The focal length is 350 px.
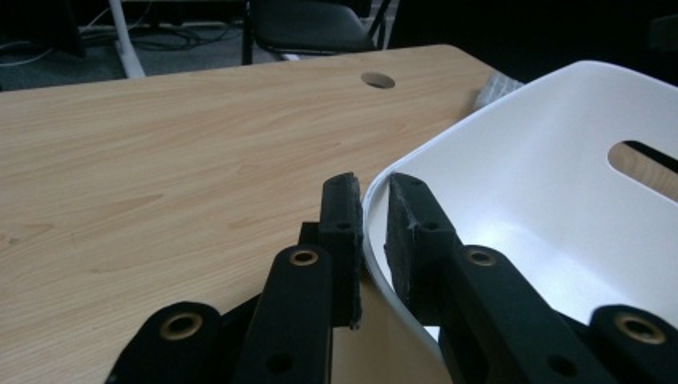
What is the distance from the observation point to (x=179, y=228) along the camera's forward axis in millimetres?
255

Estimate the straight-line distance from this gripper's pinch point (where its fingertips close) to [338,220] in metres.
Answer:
0.031

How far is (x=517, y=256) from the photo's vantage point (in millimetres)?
266

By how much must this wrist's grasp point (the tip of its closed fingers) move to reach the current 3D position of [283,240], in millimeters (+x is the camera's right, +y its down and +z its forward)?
(-51, 29, 149)

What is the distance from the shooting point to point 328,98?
432mm

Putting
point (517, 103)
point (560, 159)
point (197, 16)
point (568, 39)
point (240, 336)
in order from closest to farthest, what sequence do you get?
point (240, 336) < point (517, 103) < point (560, 159) < point (568, 39) < point (197, 16)

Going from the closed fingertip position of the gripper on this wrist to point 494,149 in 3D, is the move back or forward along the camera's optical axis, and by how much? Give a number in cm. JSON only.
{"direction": "forward", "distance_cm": 9.9}

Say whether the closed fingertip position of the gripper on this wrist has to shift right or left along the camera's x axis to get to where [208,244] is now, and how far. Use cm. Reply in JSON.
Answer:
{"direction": "left", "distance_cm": 10.3}

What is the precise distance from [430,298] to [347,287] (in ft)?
0.063

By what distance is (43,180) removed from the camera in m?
0.267

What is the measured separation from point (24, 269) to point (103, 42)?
1.849 meters

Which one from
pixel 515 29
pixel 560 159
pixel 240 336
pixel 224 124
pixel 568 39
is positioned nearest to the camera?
pixel 240 336

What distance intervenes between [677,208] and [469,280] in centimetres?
25.9

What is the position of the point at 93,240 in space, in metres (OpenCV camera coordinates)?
(-0.169, 0.033, 0.237)

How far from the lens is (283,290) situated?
6.2 centimetres

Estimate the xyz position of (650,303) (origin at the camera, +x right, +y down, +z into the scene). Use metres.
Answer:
(0.223, 0.079, 0.247)

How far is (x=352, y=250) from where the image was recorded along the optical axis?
0.079 metres

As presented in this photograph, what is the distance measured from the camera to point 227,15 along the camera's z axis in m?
2.008

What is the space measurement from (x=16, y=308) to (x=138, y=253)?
0.215 feet

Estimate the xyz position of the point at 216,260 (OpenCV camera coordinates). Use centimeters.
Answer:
(-8.5, 4.7, 24.1)

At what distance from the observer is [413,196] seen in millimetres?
91

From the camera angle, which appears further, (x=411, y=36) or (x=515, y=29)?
(x=411, y=36)

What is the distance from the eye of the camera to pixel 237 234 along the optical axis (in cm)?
26.0

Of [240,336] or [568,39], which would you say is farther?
[568,39]

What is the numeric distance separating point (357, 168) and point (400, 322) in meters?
0.267

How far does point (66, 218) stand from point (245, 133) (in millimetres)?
165

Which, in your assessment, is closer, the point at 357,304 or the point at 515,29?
the point at 357,304
